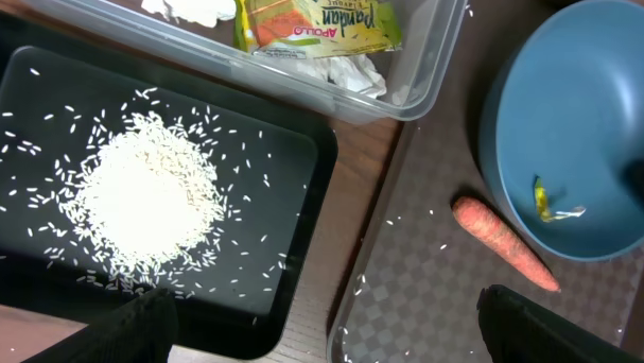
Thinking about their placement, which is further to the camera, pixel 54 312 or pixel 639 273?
pixel 639 273

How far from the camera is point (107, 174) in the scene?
0.274 meters

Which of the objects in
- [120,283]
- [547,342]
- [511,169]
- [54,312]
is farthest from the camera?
[511,169]

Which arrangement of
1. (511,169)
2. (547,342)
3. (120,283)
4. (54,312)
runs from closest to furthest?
1. (547,342)
2. (54,312)
3. (120,283)
4. (511,169)

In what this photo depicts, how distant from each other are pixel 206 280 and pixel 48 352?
232mm

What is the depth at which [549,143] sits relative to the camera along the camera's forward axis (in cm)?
31.9

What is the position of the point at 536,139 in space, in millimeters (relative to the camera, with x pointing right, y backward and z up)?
(200, -317, 39)

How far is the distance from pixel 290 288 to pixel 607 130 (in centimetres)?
33.1

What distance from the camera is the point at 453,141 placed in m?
0.311

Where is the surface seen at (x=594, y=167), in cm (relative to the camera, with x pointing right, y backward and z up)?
(25.9, -32.1, 1.4)

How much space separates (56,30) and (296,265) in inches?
10.41

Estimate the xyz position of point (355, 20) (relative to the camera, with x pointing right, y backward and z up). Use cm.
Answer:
(2.5, -25.5, 11.9)

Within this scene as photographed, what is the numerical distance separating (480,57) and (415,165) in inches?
4.63

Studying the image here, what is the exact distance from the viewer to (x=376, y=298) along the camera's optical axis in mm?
302

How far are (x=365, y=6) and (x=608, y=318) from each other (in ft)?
1.220

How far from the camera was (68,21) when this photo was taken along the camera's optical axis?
26.2 centimetres

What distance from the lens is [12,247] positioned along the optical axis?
0.871 ft

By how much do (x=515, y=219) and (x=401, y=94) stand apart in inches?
5.56

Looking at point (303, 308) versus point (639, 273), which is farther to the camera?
point (639, 273)

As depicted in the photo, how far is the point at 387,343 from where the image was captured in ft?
0.996

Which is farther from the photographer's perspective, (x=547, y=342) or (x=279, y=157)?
(x=279, y=157)

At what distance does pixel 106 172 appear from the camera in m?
0.274

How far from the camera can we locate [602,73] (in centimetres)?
32.3
